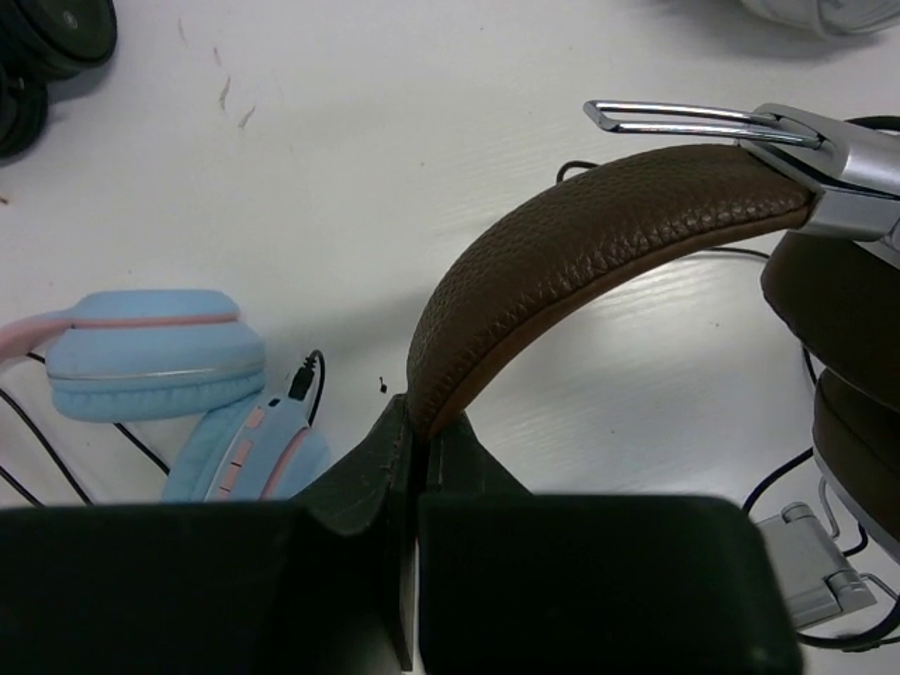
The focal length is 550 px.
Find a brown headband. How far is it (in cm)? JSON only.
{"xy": [648, 210], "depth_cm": 9.2}
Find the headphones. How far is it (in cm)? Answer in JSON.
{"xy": [132, 355], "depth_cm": 21.8}
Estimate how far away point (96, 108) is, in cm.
28.7
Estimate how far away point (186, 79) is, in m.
0.291
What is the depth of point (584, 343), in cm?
30.8
